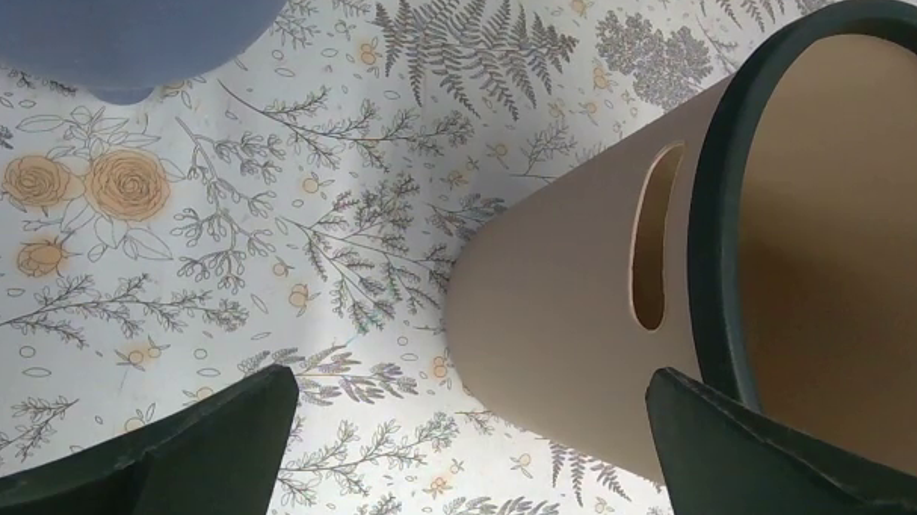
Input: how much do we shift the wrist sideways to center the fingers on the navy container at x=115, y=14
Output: I'd say 0.133 meters left.
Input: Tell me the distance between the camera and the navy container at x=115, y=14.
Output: I'd say 0.216 meters.
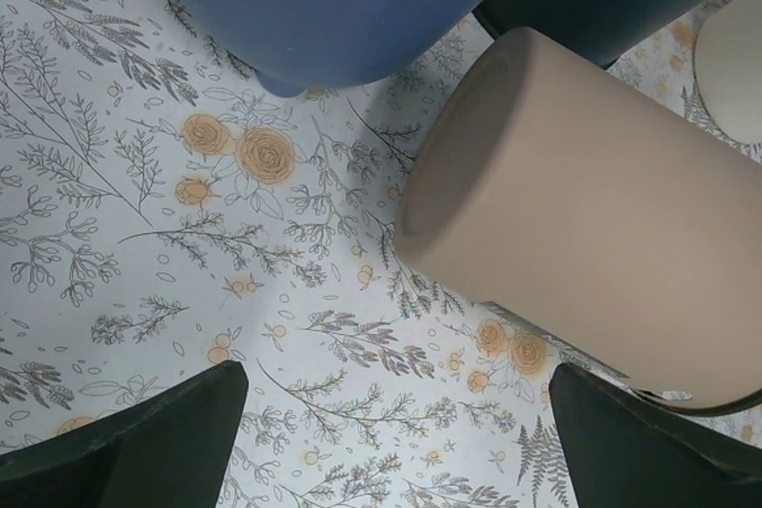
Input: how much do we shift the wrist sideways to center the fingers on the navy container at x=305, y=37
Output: I'd say 0.051 meters left.
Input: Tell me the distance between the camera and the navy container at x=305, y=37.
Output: I'd say 0.270 meters.
